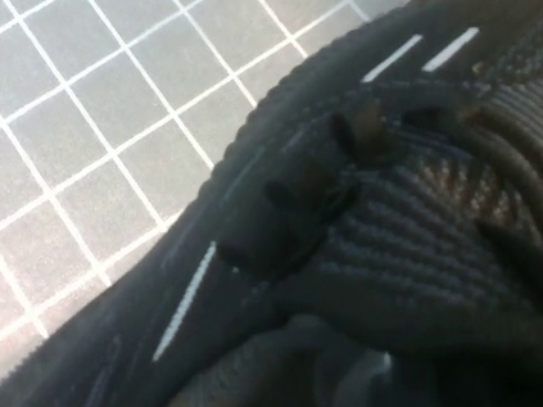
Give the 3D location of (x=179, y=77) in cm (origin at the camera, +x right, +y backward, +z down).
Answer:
(-5.1, -41.9, -6.9)

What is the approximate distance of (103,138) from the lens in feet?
1.333

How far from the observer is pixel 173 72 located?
419 millimetres

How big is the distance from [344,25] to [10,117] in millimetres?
190

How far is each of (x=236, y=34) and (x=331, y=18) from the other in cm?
5.4

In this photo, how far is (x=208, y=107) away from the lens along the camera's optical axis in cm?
41.5

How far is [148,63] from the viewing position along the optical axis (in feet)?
1.377

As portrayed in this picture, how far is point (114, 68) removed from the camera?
1.371 feet

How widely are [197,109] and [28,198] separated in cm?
10.1

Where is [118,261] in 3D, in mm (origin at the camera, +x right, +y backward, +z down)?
(-78, -389, 30)

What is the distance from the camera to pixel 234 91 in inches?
16.46

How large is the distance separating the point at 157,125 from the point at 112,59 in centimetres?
4.7

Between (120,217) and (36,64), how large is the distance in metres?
0.100

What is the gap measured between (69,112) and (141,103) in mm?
39

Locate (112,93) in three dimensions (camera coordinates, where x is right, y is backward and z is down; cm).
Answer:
(-8.7, -41.4, -6.0)

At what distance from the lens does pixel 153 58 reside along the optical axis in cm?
42.1

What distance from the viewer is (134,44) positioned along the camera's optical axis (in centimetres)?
42.2

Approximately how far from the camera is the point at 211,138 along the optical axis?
1.345ft
